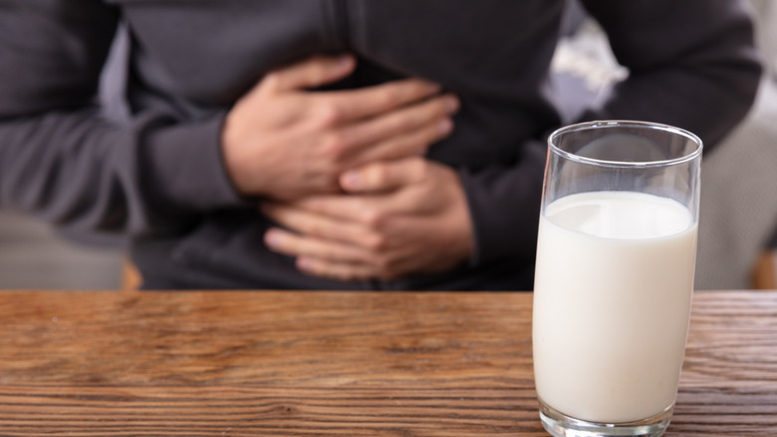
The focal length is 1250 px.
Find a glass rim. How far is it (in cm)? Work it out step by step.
Location: (624, 124)
Edges: (548, 140), (703, 146)
Span in the image = √((703 − 548)² + (146 − 140)²) = 155 px
Physical span ≈ 6.6 cm
Depth = focal length × physical span / span in the image = 1250 × 6.6 / 155 = 53.2 cm
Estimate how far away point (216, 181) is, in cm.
76.2
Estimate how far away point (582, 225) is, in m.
0.53
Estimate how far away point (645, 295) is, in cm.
52.1
